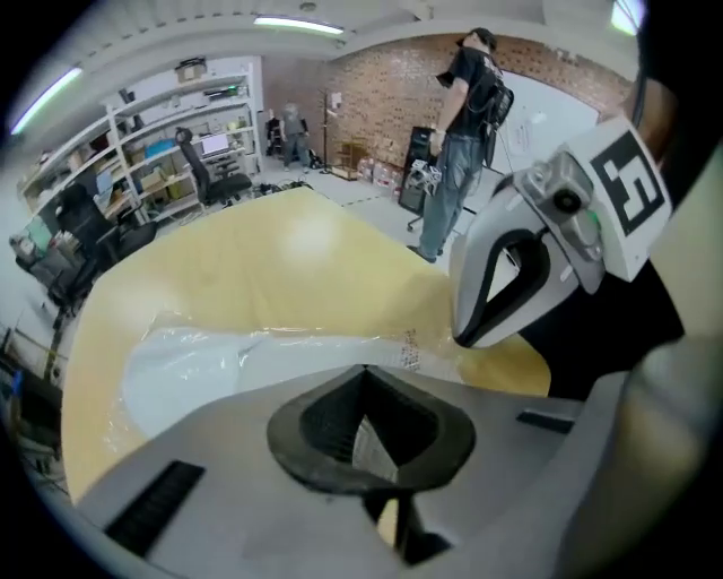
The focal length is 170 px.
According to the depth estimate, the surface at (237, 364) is 11.9 cm from the camera.
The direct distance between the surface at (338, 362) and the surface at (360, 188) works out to 302.2 cm.
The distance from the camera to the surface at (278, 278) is 18.8 cm.
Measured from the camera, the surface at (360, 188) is 265.2 cm away.
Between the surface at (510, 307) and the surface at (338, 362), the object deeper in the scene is the surface at (338, 362).
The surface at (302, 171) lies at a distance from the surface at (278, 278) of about 427.2 cm.
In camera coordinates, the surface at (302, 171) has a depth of 336.4 cm.
